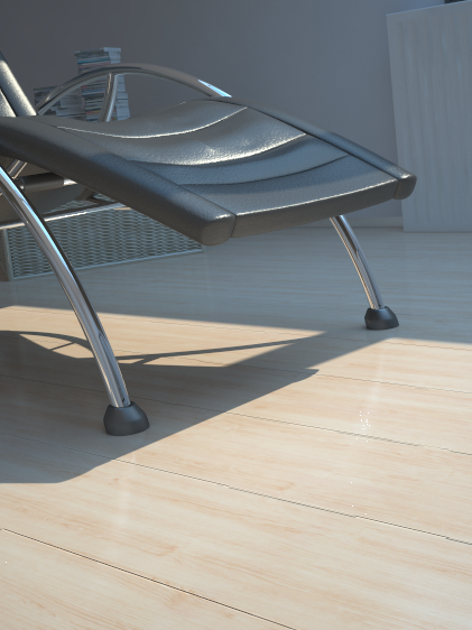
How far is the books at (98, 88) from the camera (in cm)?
382.0
